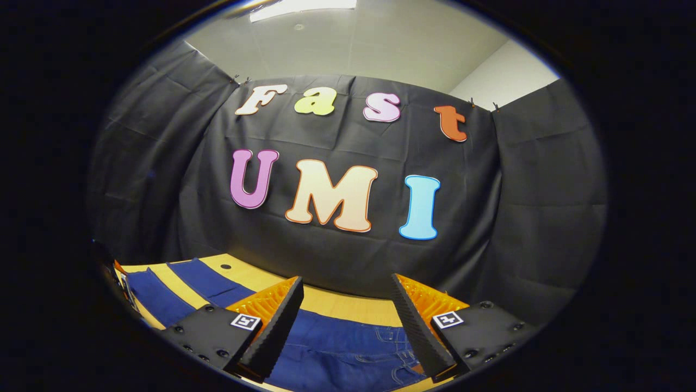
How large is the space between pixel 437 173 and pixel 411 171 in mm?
127

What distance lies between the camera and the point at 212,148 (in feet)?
2.187

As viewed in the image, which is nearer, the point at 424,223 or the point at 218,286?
the point at 218,286

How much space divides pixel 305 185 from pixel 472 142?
2.837ft

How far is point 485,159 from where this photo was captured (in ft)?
2.230

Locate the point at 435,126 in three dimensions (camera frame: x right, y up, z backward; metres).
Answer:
(0.420, 0.409, -0.699)

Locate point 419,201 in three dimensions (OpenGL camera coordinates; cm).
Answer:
(29.3, -0.5, -67.9)

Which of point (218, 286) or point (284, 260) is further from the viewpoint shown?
point (284, 260)

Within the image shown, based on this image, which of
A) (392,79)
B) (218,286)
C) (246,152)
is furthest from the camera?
(392,79)

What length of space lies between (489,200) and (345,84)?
0.999 meters

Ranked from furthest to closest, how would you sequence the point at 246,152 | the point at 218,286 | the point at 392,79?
the point at 392,79 > the point at 246,152 > the point at 218,286

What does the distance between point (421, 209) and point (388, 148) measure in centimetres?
31.9

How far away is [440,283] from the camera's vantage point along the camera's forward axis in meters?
0.681

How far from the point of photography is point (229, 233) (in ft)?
2.326

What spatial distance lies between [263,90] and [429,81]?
152.3 centimetres

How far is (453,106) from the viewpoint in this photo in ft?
2.324

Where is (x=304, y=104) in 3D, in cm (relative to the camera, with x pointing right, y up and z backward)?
(-21.3, 52.2, -70.3)

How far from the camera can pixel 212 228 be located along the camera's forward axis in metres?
0.694

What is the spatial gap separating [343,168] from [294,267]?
1.753 ft

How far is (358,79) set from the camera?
0.735 metres

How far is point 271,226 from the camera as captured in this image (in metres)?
0.698

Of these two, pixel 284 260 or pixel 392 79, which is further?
pixel 392 79

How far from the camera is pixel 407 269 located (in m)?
0.674
